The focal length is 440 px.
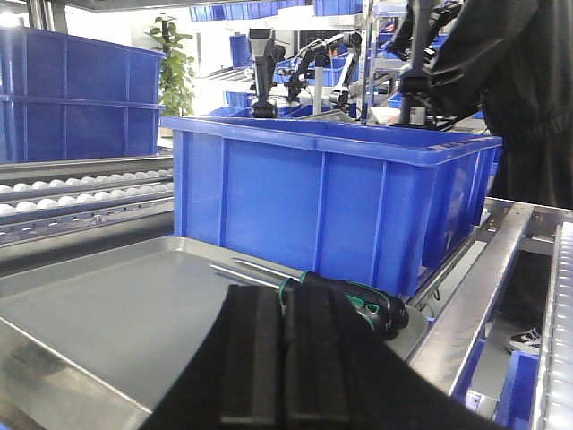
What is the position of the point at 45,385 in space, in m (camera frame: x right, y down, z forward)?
(-0.156, 0.120, 0.291)

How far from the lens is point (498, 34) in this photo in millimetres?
1223

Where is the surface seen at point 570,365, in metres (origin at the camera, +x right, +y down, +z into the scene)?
(0.249, 0.144, 0.390)

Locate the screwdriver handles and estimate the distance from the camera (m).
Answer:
(367,305), 0.386 m

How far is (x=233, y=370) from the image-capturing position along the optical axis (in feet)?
0.264

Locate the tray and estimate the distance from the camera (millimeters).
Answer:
[108,313], 393 millimeters

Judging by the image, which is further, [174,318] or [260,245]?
[260,245]

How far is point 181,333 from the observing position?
0.372 m

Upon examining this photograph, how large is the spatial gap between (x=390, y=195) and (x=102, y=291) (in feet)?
0.966

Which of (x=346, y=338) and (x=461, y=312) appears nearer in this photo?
(x=346, y=338)

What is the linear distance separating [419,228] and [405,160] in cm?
7.9

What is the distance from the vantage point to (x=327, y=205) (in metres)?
0.467

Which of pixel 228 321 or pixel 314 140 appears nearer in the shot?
pixel 228 321

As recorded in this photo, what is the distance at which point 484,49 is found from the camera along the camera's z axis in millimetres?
1247

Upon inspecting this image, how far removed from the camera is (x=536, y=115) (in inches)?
54.04

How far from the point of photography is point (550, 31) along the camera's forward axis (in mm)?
1237

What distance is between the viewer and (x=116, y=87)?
1.073 metres

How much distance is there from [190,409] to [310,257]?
421mm

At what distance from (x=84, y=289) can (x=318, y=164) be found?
0.262 meters
